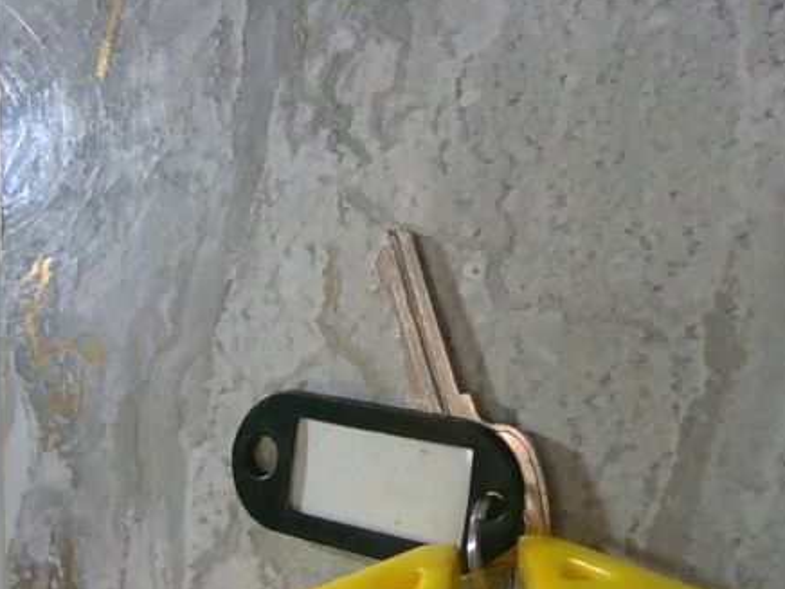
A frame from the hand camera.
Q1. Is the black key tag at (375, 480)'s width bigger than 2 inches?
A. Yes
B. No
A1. B

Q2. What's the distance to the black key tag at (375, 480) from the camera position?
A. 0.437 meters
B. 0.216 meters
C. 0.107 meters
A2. C

